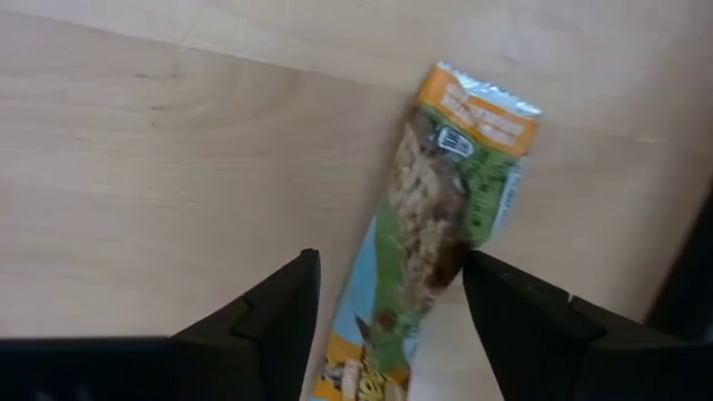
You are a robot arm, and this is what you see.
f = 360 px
distance from camera to the slim green-and-orange wrapped granola bar at 429,241 = 11.5 cm.
wrist cam up-down from the gripper axis to the slim green-and-orange wrapped granola bar at 429,241 = Up: 0.4 cm.
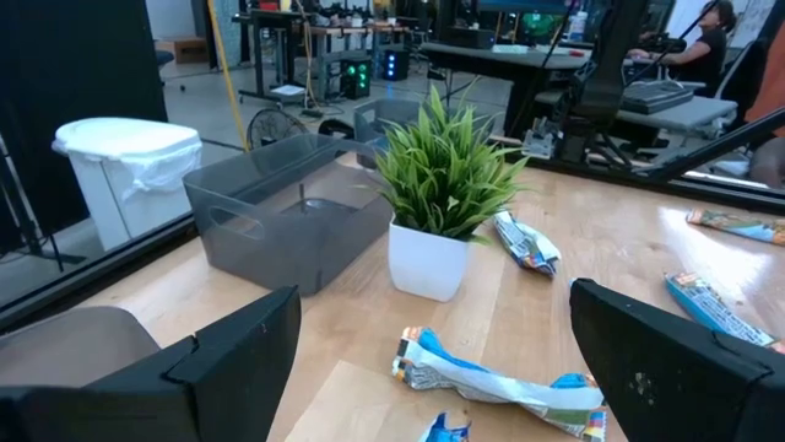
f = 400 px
distance from camera to the small potted plant at 448,184 = 29.1 cm.
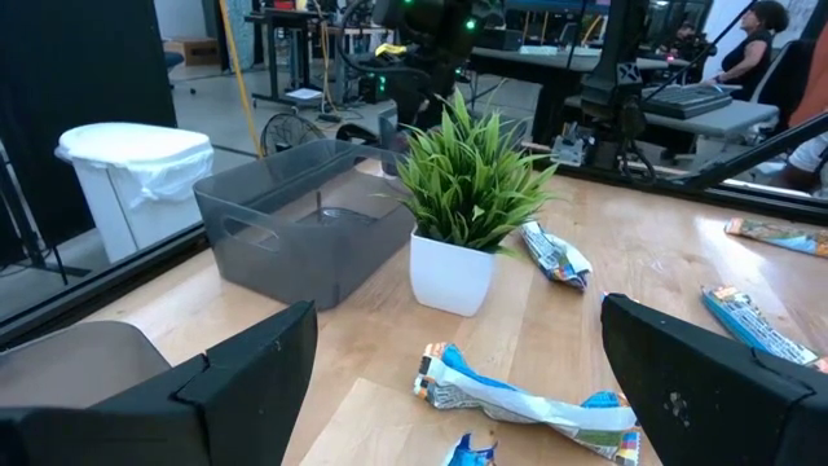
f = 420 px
distance from camera to the twisted blue bar at 531,401 = 23.6 cm.
